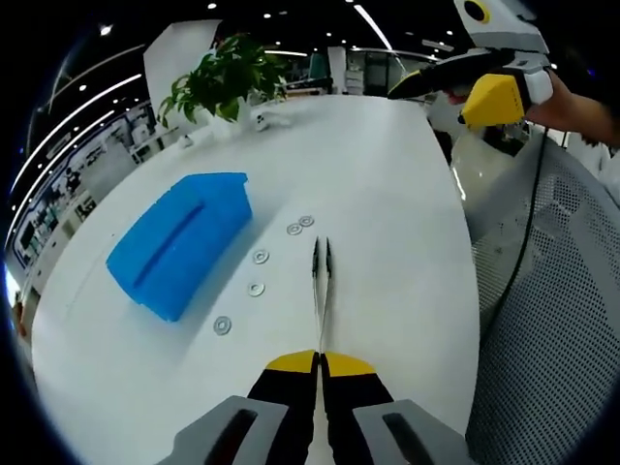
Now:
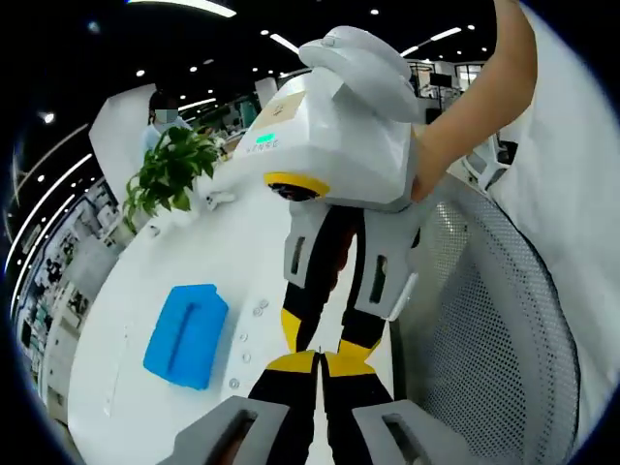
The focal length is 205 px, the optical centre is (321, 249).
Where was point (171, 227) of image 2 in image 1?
[207, 140]
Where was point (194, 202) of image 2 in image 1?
[242, 117]
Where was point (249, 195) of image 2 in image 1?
[308, 124]
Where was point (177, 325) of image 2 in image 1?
[174, 225]
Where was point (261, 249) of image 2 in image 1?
[314, 167]
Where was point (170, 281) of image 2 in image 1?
hidden
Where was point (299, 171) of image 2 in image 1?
out of view
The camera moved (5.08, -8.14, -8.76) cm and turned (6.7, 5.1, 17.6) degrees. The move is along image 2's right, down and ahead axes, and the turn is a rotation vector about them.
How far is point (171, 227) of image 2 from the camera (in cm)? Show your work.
Match in image 1: (207, 140)
Lens distortion: too large to triangulate
Depth by eye ≈ 63.9 cm
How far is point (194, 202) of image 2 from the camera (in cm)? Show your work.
Match in image 1: (242, 117)
Lens distortion: too large to triangulate
Depth by eye ≈ 57.5 cm
